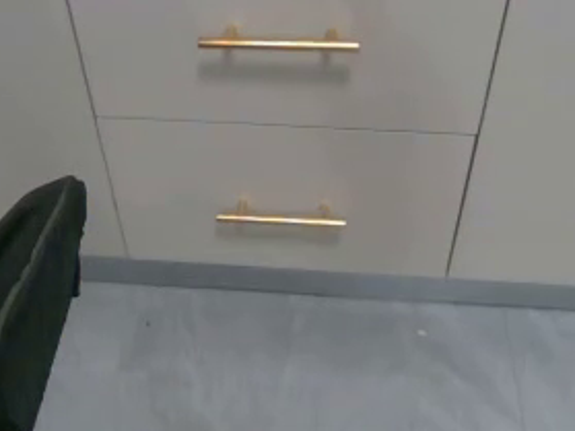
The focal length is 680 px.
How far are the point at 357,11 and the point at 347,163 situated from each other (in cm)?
19.3

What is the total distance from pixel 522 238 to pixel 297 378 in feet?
1.124

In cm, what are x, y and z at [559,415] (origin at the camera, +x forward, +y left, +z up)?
(82.9, -33.7, -24.8)

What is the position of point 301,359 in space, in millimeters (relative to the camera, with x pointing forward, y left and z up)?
(897, -19, -192)

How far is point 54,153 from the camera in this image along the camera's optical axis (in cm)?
79.9

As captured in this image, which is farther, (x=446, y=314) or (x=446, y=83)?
(x=446, y=314)

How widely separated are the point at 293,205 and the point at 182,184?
0.453 ft

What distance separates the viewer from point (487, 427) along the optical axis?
2.690ft

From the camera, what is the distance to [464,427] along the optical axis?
821mm

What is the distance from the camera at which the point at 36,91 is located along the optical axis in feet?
2.408

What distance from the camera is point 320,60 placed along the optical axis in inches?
27.07

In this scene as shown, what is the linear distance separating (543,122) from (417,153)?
14.0cm

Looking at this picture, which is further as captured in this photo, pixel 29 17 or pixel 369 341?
pixel 369 341

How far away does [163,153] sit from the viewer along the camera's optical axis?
2.575ft

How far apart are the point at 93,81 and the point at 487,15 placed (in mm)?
407

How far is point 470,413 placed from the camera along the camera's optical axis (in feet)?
2.736

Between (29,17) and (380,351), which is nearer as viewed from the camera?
(29,17)

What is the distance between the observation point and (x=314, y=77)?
0.702 metres

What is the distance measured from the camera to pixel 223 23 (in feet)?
2.169

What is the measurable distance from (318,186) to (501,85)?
0.239m

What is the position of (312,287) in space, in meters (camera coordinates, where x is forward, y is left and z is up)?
(0.972, -0.035, -0.104)
